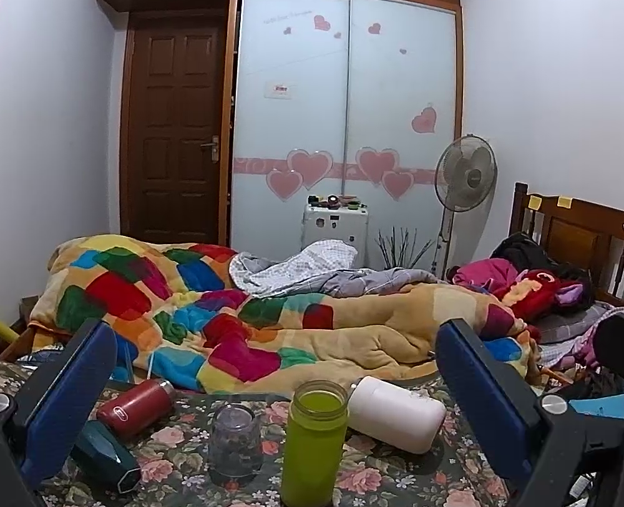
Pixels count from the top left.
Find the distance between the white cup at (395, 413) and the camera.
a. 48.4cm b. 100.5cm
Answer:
a
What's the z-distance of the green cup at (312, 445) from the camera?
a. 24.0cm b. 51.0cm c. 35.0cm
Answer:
c
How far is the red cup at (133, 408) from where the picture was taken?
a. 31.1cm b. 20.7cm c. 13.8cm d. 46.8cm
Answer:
d
